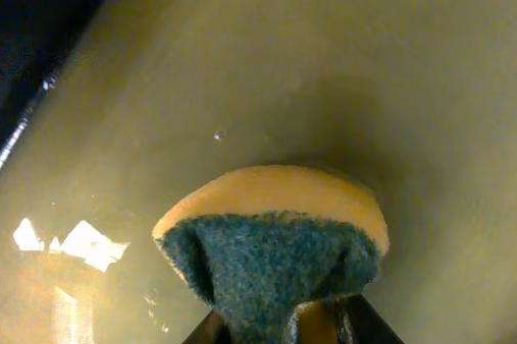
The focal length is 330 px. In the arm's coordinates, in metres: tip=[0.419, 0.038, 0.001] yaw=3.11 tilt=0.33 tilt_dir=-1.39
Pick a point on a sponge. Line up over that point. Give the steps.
Sponge: pixel (270, 239)
Where the gripper would land: (292, 300)
Offset right in the picture: about -0.003 m
Offset up in the picture: about 0.027 m
Picture right, in the arm's axes = (cos(yaw), sin(yaw)) = (cos(3.11), sin(3.11)) = (-1.000, 0.032)
Picture up, in the arm's axes = (-sin(yaw), cos(yaw)) = (-0.032, -1.000)
Move = offset right * picture right + offset up * picture up = -0.003 * (-1.000, 0.032) + 0.027 * (-0.032, -1.000) = (0.002, -0.027) m
Target = tip + move = (0.419, 0.038) + (0.002, -0.027) = (0.421, 0.011) m
Length of the move = sqrt(0.002^2 + (-0.027)^2) = 0.027 m
Lined up before the move (within 0.02 m)? 0.027 >= 0.02, so no
